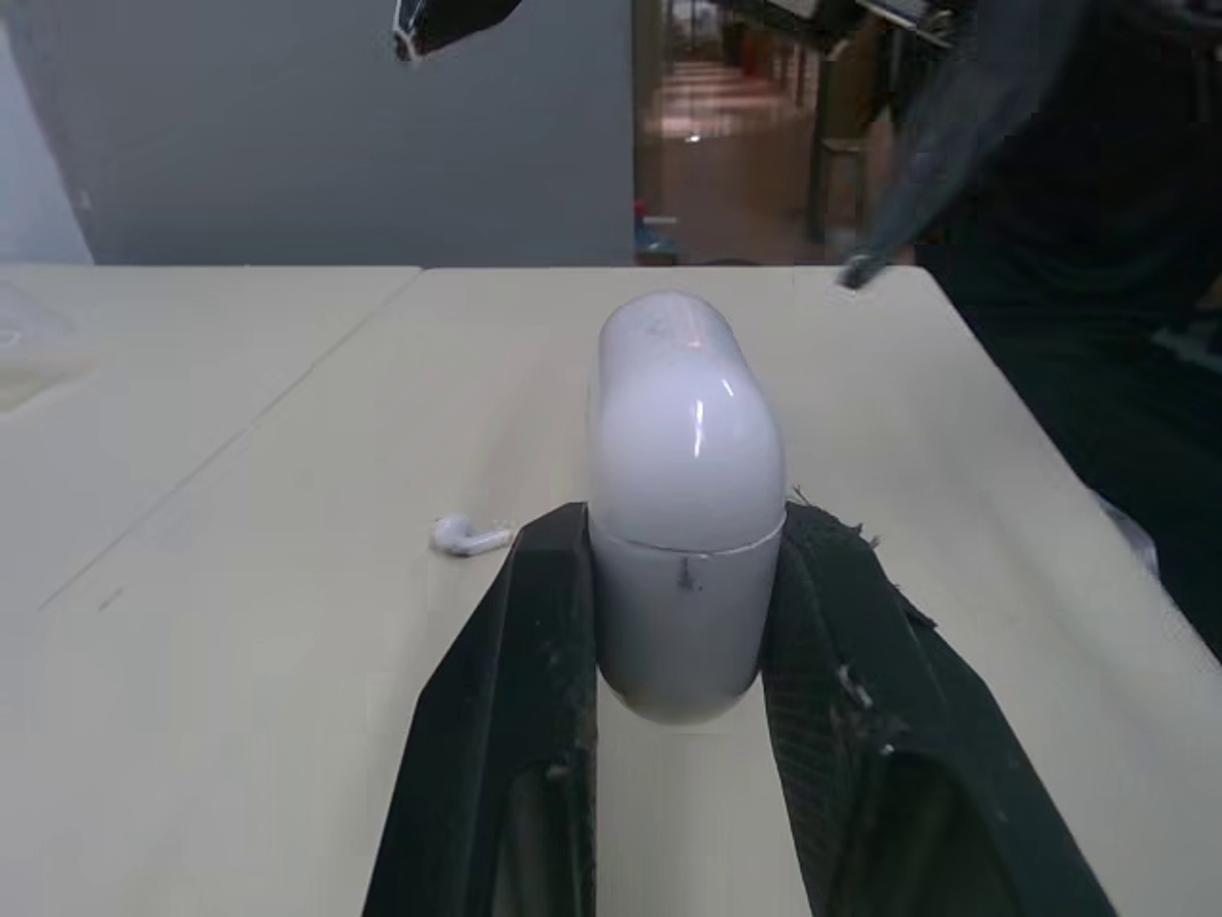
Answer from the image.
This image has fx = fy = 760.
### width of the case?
2.0 cm

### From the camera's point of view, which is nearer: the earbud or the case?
the case

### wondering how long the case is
5.1 cm

